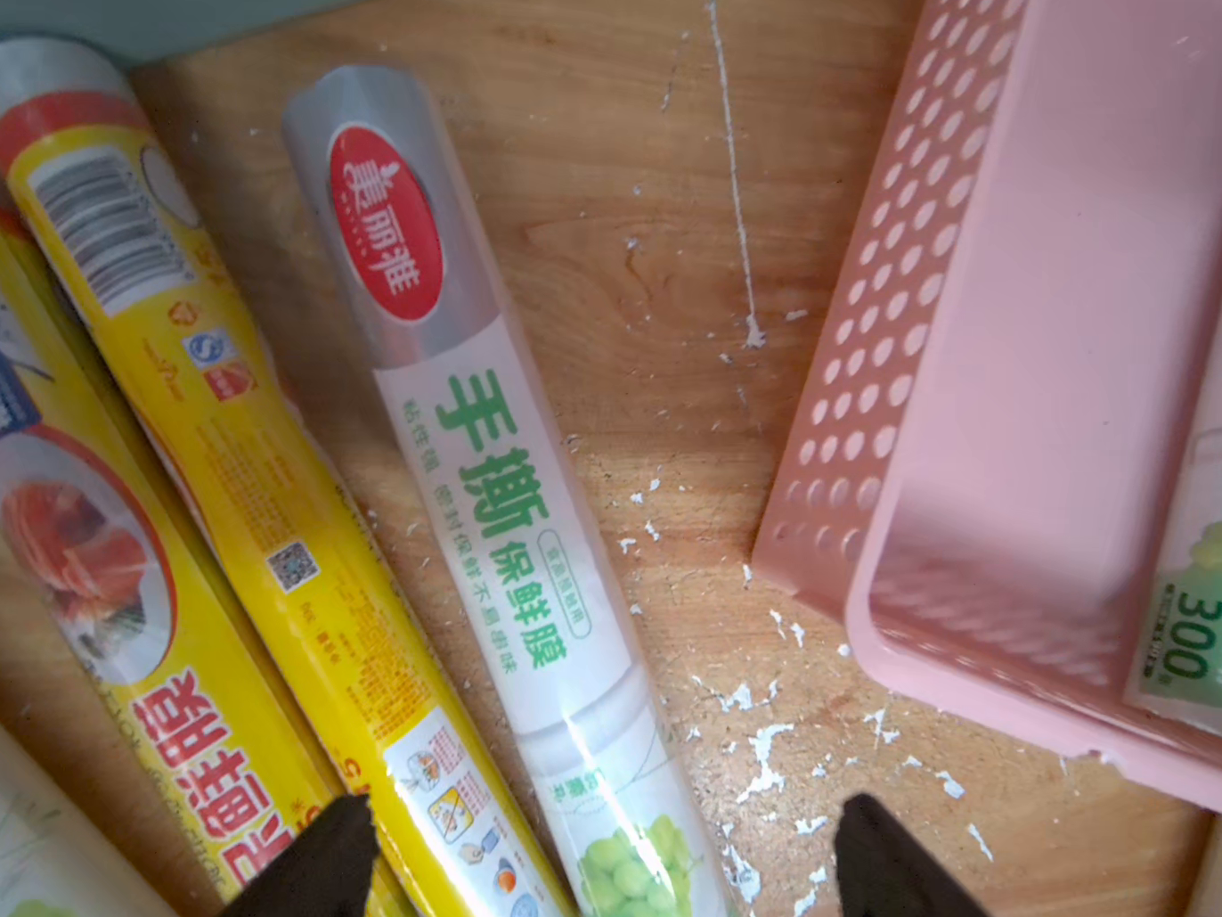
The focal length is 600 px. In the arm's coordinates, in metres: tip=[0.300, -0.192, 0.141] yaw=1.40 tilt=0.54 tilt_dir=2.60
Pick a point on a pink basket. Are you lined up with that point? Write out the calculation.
Pink basket: pixel (1028, 293)
Spot straight below the gripper: (534, 672)
Gap right in the image ≈ 0.212 m
Gap up in the image ≈ 0.131 m
Image right, in the arm's axes = (cos(yaw), sin(yaw)) = (cos(1.40), sin(1.40)) = (0.170, 0.985)
Image up, in the arm's axes = (-sin(yaw), cos(yaw)) = (-0.985, 0.170)
Move = gap right * image right + gap up * image up = 0.212 * (0.170, 0.985) + 0.131 * (-0.985, 0.170) = (-0.093, 0.231) m
New position = tip + move = (0.300, -0.192) + (-0.093, 0.231) = (0.207, 0.039) m
Length of the move = sqrt((-0.093)^2 + 0.231^2) = 0.249 m
Lined up (within 0.02 m)? 0.249 >= 0.02, so no
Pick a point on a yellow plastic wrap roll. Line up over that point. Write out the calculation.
Yellow plastic wrap roll: pixel (54, 115)
Spot straight below the gripper: (534, 672)
Gap right in the image ≈ -0.133 m
Gap up in the image ≈ 0.149 m
Image right, in the arm's axes = (cos(yaw), sin(yaw)) = (cos(1.40), sin(1.40)) = (0.170, 0.985)
Image up, in the arm's axes = (-sin(yaw), cos(yaw)) = (-0.985, 0.170)
Move = gap right * image right + gap up * image up = -0.133 * (0.170, 0.985) + 0.149 * (-0.985, 0.170) = (-0.169, -0.106) m
New position = tip + move = (0.300, -0.192) + (-0.169, -0.106) = (0.131, -0.298) m
Length of the move = sqrt((-0.169)^2 + (-0.106)^2) = 0.199 m
Lined up to begin with (within 0.02 m)? 0.199 >= 0.02, so no
